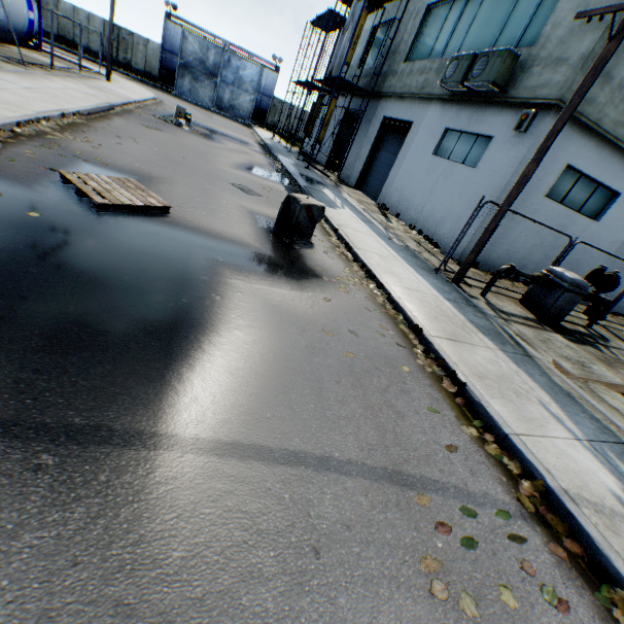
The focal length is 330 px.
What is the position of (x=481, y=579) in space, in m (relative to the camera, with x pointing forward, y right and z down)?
(2.45, 1.26, 1.99)

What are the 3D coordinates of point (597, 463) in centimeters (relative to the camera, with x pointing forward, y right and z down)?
(404, 346, 185)

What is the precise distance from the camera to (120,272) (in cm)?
402

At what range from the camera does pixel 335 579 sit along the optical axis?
207 centimetres

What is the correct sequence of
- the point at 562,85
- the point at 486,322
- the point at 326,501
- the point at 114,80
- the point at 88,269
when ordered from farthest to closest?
the point at 114,80 → the point at 562,85 → the point at 486,322 → the point at 88,269 → the point at 326,501

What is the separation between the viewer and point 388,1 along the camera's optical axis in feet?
58.9

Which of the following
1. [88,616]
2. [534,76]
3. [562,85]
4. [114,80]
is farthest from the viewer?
[114,80]

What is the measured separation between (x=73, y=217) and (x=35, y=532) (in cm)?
441

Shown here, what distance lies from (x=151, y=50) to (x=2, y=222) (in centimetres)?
3972

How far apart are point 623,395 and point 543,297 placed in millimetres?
3686

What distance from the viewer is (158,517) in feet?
6.51

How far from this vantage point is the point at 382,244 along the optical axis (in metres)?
9.90

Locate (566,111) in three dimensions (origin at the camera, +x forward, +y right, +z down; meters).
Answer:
(7.27, 5.46, -4.29)

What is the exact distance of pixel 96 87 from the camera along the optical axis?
1576 centimetres

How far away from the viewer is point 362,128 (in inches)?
812

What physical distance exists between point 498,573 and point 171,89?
43837mm

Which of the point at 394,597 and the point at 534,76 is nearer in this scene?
the point at 394,597

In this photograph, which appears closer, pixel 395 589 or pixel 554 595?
pixel 395 589

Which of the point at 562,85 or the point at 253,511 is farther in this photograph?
the point at 562,85

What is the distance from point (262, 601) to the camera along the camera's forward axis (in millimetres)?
1835

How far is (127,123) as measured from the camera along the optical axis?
1215 centimetres

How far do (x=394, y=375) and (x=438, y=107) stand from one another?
14196 mm

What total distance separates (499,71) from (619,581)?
12692mm
